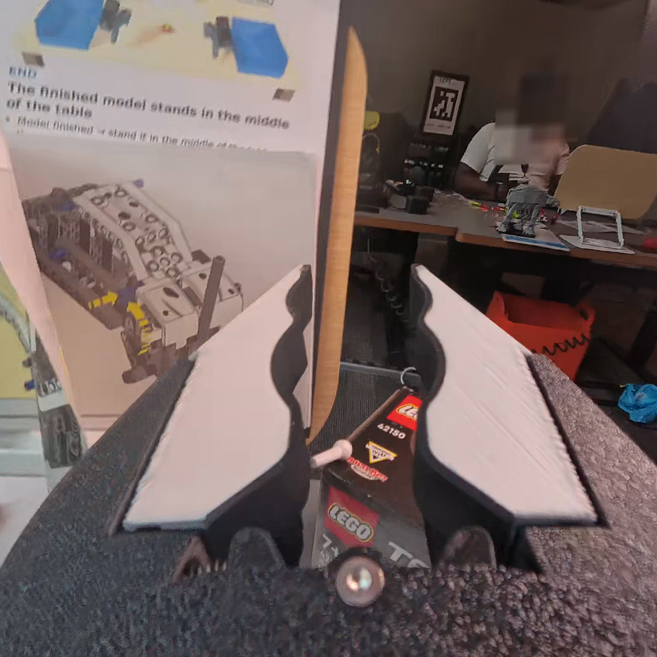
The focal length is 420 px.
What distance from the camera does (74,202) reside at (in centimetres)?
18.7

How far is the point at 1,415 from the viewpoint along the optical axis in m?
0.189

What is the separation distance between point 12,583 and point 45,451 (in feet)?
0.453

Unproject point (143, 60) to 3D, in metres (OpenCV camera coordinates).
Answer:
(-0.081, -0.120, 0.189)

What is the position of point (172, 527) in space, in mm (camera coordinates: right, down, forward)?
(-22, 29, 65)

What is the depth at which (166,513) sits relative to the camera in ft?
0.219

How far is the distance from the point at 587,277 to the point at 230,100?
1.677 metres

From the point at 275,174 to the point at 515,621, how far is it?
0.177 m

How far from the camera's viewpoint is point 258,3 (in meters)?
0.189

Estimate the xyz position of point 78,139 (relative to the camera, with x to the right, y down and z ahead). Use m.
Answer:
(-0.106, -0.082, 0.187)

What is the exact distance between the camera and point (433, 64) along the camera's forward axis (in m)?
3.010

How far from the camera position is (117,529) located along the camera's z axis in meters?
0.065

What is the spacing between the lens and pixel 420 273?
0.124m

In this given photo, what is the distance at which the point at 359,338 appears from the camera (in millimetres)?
2024

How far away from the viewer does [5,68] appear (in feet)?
0.617
